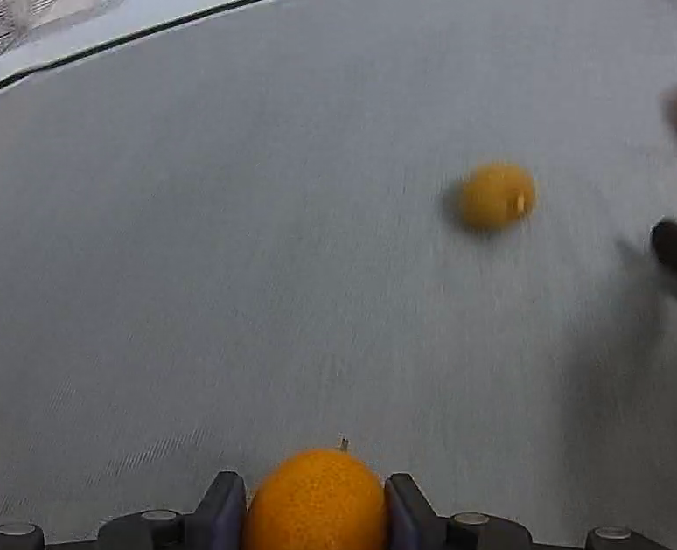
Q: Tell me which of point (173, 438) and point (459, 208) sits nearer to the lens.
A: point (173, 438)
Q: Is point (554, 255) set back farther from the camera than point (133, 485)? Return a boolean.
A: true
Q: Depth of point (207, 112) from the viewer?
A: 26.9 cm
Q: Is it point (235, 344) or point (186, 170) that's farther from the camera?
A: point (186, 170)
